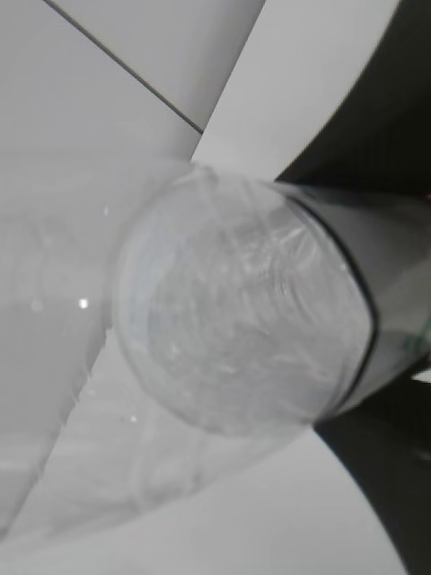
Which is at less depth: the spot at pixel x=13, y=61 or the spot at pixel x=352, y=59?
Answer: The spot at pixel x=13, y=61.
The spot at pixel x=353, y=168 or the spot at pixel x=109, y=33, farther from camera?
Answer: The spot at pixel x=109, y=33.
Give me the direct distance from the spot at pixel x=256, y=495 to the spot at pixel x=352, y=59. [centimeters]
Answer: 29.1 centimetres.
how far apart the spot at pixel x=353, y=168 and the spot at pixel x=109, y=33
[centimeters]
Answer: 26.7 centimetres.
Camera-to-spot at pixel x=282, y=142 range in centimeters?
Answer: 31.5 centimetres.
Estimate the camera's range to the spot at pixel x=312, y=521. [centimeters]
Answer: 25.8 centimetres.
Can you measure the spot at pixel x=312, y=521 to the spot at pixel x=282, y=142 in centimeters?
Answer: 24.5 centimetres.
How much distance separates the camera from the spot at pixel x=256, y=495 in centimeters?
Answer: 27.9 centimetres.
